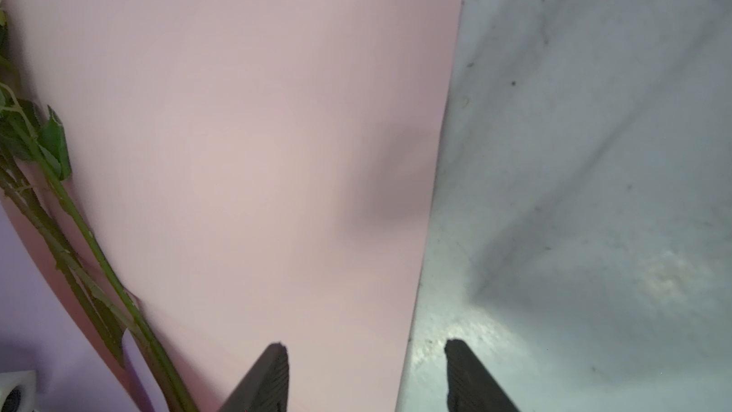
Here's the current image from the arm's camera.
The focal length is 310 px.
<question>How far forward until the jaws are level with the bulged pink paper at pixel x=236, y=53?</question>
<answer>Around 0.094 m forward.</answer>
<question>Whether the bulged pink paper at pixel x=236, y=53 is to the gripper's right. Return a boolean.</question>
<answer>False</answer>
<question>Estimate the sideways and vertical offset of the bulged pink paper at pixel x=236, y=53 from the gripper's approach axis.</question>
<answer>Go 0.057 m left and 0.074 m up.</answer>
